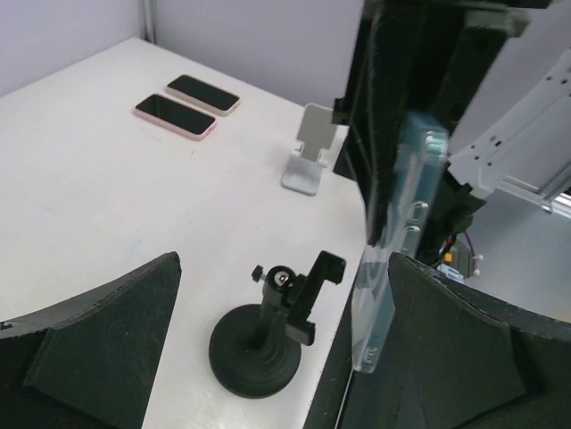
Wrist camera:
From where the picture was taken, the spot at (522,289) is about 58.1 cm away.
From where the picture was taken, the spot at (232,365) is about 40.1 cm away.
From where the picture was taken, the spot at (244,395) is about 38.9 cm away.
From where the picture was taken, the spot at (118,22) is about 80.1 cm away.
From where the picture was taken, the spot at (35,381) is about 6.4 cm away.
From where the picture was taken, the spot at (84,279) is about 44.2 cm away.
